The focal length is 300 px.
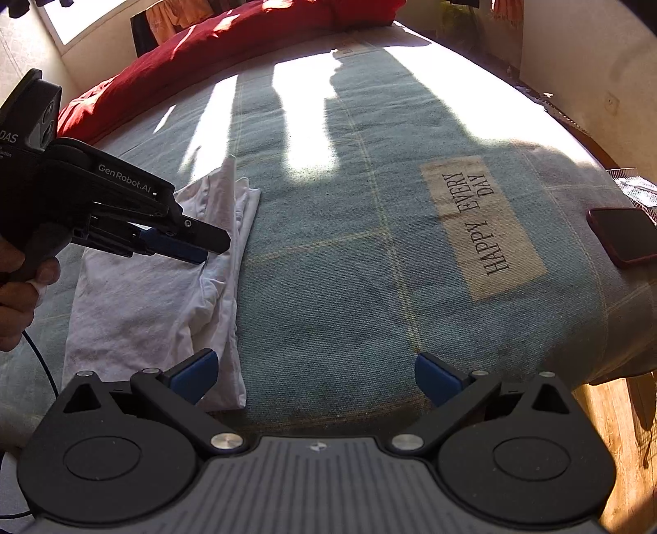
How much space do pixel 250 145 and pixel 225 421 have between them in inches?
13.25

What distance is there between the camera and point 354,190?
29.5 cm

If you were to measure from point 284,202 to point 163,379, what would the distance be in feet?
0.81

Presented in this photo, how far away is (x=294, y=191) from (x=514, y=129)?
12.03 inches

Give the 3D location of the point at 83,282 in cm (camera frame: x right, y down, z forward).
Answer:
(-30.3, 0.0, 31.1)

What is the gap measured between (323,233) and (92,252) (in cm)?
32.1

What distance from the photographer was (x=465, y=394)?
7.2 cm

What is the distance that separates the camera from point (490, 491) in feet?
0.12

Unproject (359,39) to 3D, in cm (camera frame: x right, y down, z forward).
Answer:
(10.2, -61.2, 59.1)

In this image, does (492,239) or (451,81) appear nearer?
(492,239)

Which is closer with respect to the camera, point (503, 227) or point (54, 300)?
point (503, 227)

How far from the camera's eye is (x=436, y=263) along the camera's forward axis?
236mm

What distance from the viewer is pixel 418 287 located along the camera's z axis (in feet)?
0.75

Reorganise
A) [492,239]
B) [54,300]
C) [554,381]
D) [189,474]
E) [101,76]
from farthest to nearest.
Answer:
[101,76]
[54,300]
[492,239]
[554,381]
[189,474]

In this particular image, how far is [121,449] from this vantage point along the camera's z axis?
0.04 metres

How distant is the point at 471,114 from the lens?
33.5 centimetres

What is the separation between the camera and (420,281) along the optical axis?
0.23m
